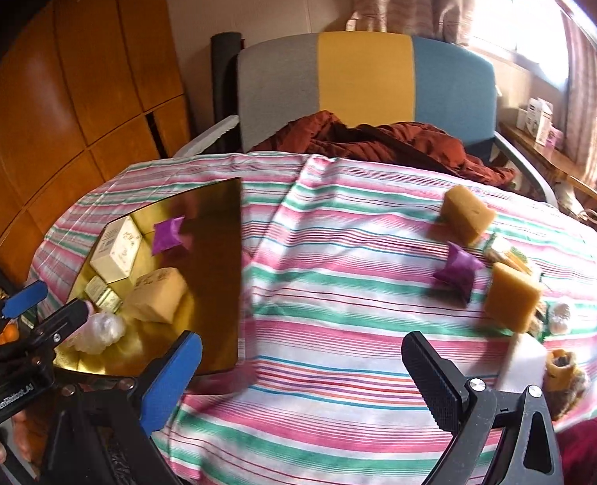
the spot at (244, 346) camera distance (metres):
0.156
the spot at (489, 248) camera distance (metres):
0.248
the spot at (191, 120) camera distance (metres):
1.287
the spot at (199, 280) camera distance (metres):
0.276
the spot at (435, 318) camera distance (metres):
0.205
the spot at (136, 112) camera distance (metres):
0.879
